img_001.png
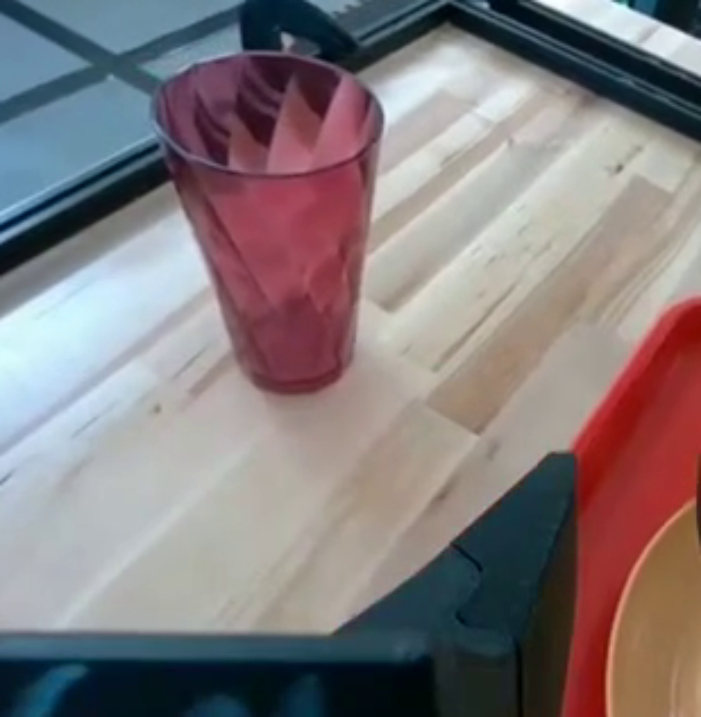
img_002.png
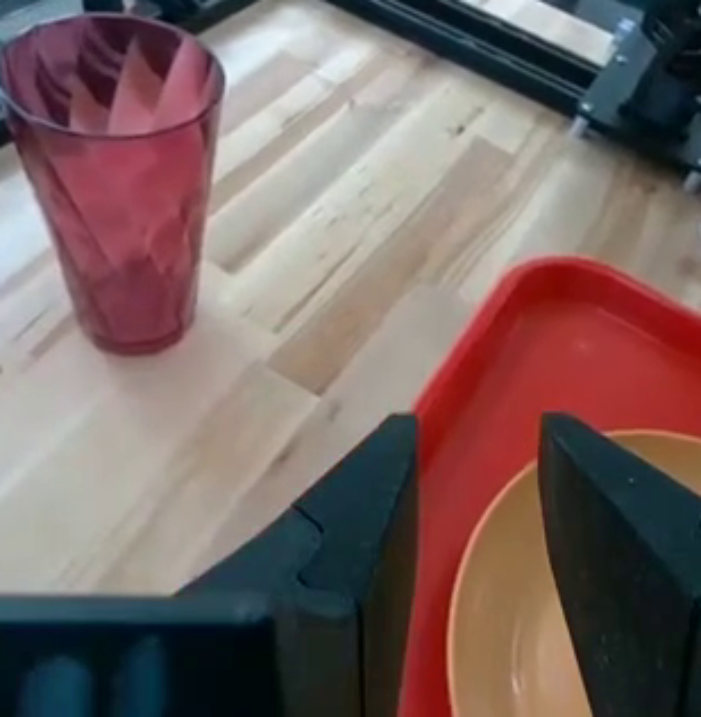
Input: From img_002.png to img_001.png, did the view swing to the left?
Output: Yes
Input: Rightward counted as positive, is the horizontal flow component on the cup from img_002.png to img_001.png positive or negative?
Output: Positive
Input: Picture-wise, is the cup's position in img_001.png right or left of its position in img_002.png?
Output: Right
